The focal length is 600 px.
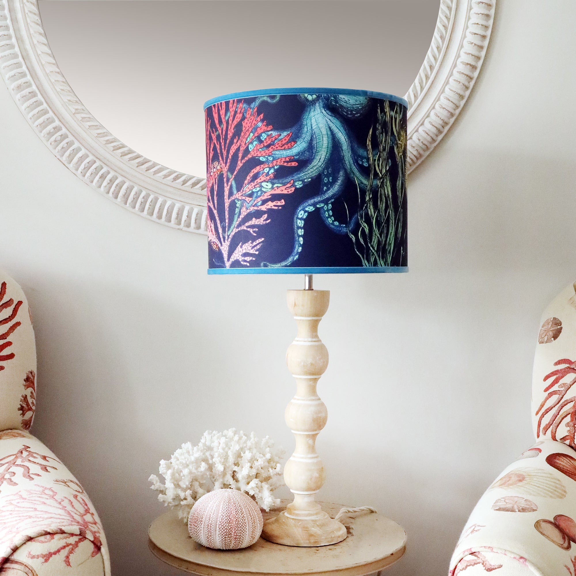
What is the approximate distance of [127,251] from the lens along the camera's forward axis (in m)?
1.38

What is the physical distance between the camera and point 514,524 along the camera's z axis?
0.79 m

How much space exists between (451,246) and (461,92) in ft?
1.10

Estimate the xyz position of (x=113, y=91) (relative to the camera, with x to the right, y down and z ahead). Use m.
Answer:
(-0.39, -0.44, 1.35)

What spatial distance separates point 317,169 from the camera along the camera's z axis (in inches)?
35.0

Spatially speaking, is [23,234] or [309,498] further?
[23,234]

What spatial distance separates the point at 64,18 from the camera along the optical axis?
4.39ft

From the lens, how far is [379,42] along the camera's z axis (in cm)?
133

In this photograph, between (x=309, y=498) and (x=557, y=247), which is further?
(x=557, y=247)

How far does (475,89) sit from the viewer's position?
132 centimetres

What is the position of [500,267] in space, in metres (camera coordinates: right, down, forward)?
(0.48, -0.05, 1.36)

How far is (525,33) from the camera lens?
51.7 inches

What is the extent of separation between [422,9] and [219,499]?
109 cm

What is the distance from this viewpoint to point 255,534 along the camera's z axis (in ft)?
3.34

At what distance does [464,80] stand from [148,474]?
3.74 feet

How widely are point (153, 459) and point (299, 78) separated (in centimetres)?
93

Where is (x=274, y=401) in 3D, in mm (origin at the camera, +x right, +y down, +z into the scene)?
(-32, 262, 1398)

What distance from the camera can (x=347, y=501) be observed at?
4.60ft

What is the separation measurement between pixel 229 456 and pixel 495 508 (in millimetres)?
471

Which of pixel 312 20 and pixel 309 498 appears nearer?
pixel 309 498

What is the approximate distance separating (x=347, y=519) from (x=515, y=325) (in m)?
0.57
